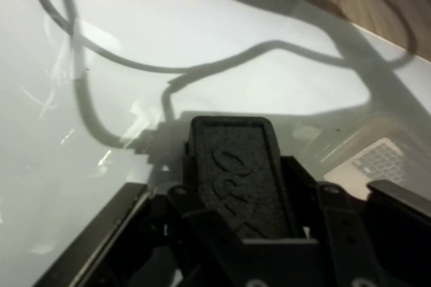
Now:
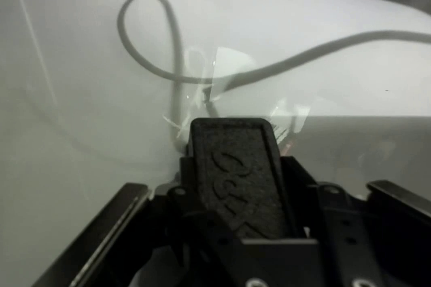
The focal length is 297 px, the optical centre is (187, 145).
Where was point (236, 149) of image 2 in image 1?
moved
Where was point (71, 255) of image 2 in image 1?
on the gripper
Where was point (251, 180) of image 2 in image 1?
moved
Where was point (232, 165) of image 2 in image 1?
moved
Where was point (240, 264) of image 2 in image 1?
on the gripper
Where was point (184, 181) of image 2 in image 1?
on the gripper
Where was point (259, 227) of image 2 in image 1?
moved
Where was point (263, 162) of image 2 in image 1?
moved
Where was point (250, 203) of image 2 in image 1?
moved
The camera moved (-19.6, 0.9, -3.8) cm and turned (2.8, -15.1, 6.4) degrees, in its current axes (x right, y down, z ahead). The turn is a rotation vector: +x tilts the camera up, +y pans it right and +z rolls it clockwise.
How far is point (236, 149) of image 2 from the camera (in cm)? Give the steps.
In image 1: it moved, so can't triangulate
Estimated depth ≈ 16.5 cm
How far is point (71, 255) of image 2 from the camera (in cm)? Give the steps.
In image 1: it moves with the camera, so can't triangulate
Estimated depth ≈ 8.7 cm
